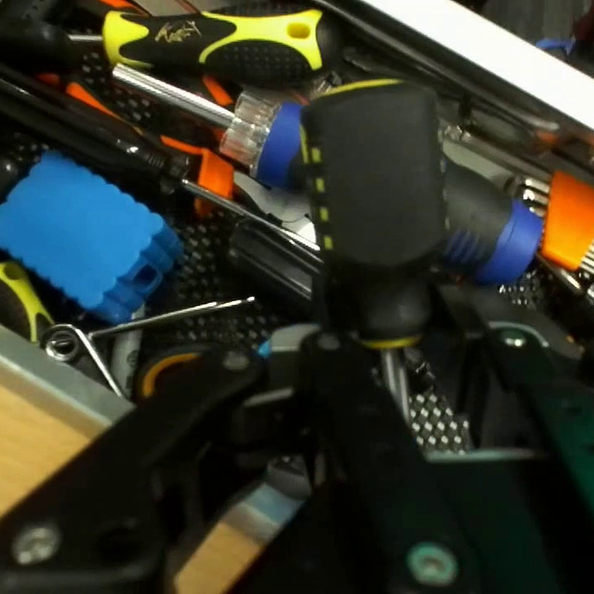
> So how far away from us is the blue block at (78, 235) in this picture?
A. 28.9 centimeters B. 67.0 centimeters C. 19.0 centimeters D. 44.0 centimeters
A
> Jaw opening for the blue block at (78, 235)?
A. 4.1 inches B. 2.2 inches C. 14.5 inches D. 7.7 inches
B
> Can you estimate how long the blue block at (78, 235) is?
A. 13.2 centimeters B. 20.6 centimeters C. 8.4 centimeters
C
